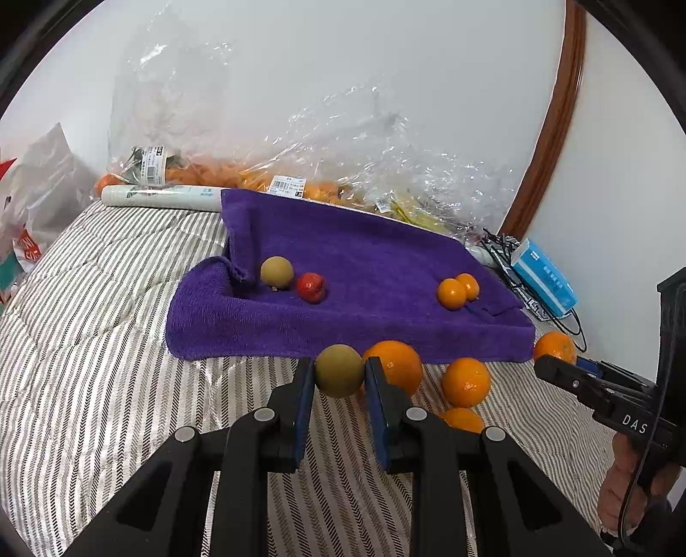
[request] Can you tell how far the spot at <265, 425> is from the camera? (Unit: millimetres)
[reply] 72 millimetres
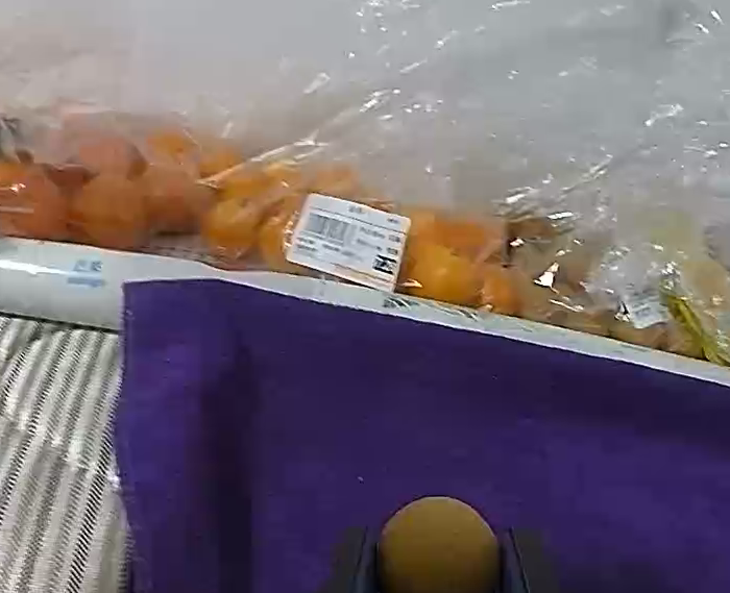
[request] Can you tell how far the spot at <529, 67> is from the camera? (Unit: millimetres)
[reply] 316 millimetres
